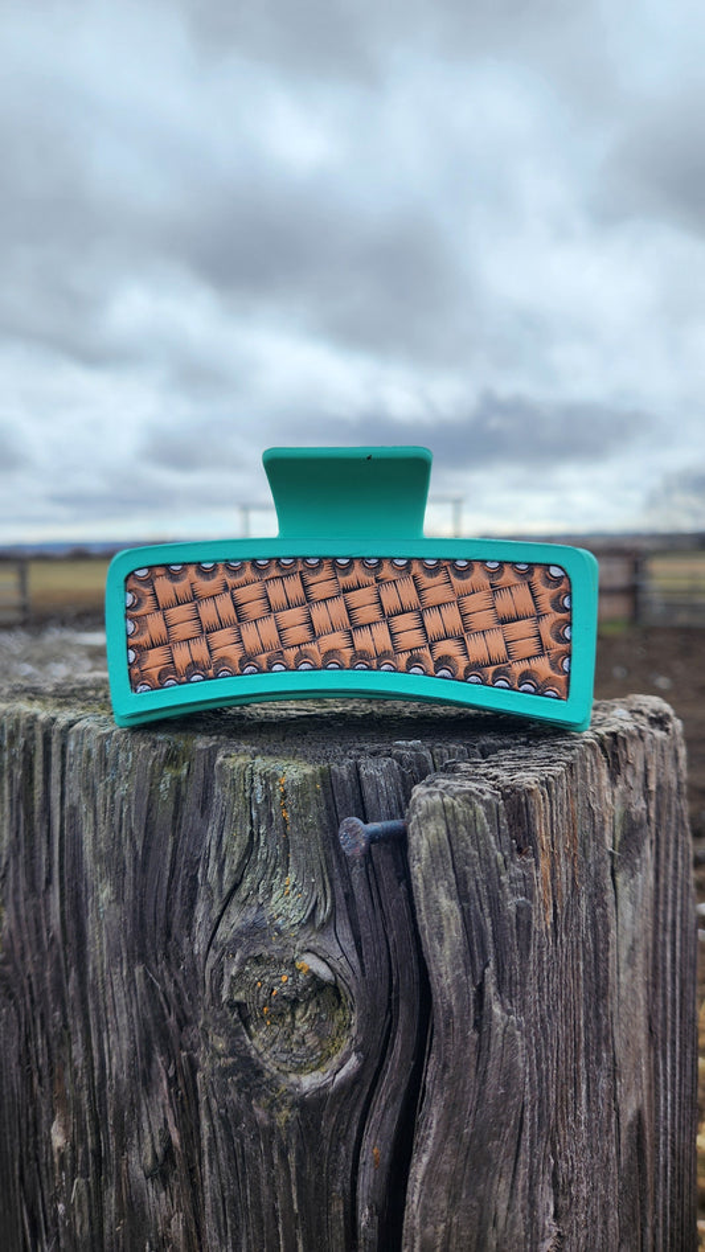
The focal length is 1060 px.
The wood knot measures 3.2 centimeters across.
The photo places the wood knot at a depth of 25.6 centimeters.
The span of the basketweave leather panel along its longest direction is 12.0 centimeters.
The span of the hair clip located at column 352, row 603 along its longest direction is 13.2 centimeters.
